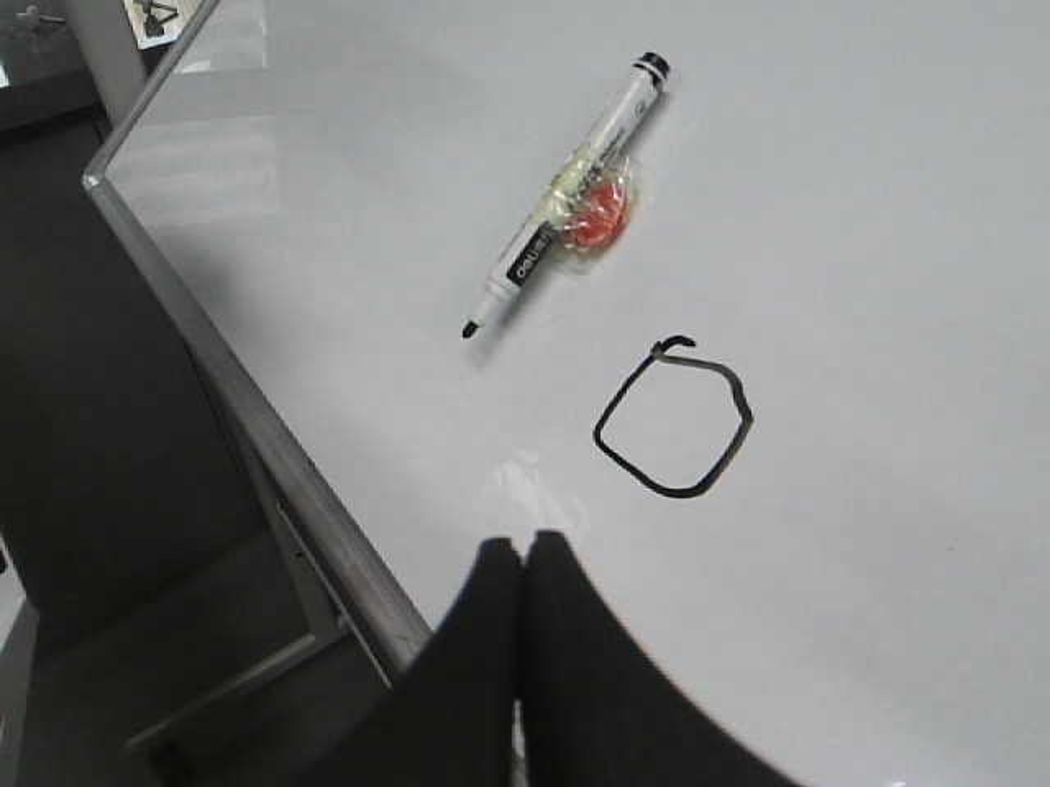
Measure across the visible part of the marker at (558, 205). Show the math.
True size: about 14.5 cm
Endpoints: (467, 337), (662, 57)
Size in the image = sqrt((662 - 467)^2 + (337 - 57)^2) = 341 px
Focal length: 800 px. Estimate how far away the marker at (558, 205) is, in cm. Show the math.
Distance from the camera = focal length * true size / size in the image = 800 * 14.5 / 341 = 34.0 cm
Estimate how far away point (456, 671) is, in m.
0.08
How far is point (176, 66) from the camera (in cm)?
62.6
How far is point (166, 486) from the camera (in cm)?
126.1
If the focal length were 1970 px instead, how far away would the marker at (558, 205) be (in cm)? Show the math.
Distance from the camera = focal length * true size / size in the image = 1970 * 14.5 / 341 = 83.8 cm
